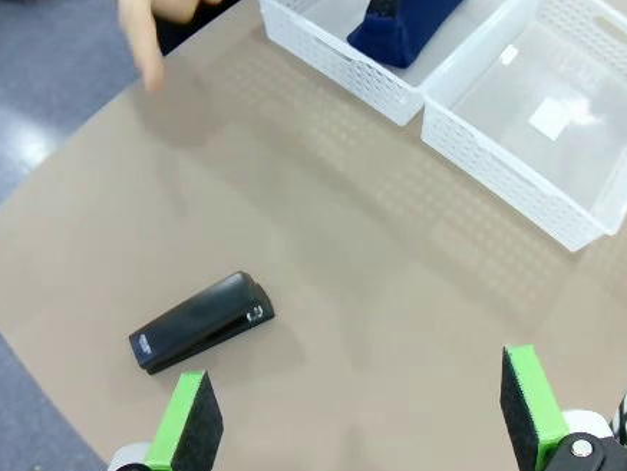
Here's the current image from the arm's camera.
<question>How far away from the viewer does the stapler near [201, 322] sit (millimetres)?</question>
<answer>Around 393 millimeters</answer>
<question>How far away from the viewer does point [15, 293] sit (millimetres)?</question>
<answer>Around 447 millimeters</answer>
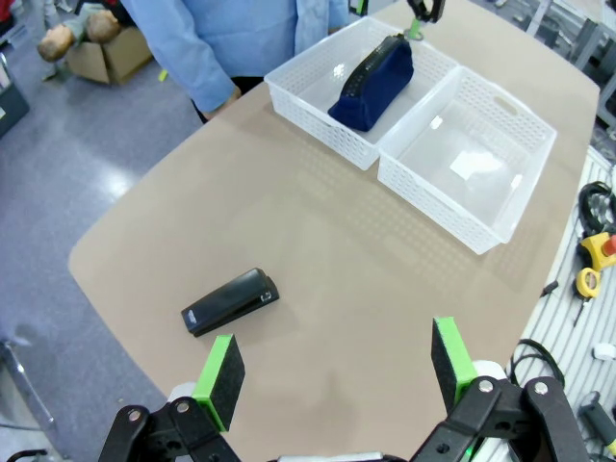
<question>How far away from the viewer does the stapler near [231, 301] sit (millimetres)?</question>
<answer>Around 390 millimeters</answer>
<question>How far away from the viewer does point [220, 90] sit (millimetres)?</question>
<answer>Around 650 millimeters</answer>
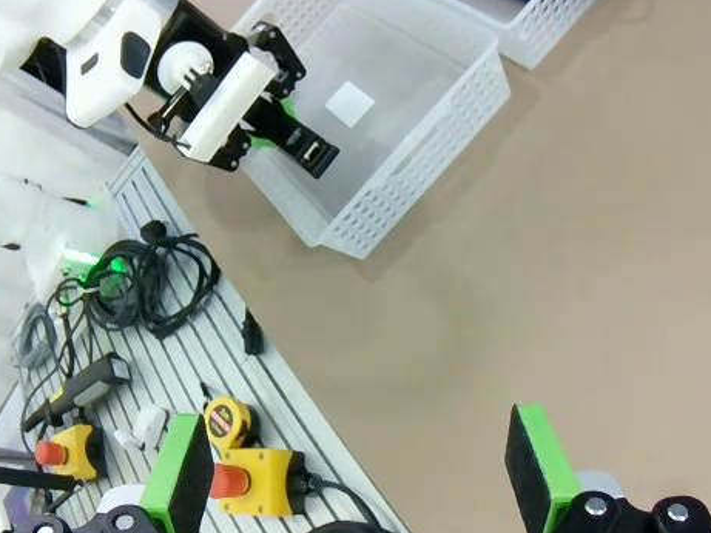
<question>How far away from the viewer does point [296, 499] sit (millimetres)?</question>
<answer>Around 576 millimeters</answer>
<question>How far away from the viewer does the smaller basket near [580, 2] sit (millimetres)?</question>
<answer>Around 421 millimeters</answer>
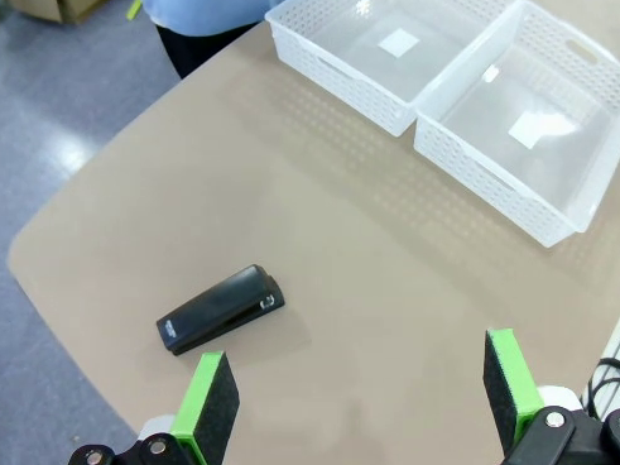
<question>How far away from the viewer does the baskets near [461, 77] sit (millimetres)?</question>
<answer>Around 501 millimeters</answer>
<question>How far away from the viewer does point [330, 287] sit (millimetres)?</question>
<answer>Around 452 millimeters</answer>
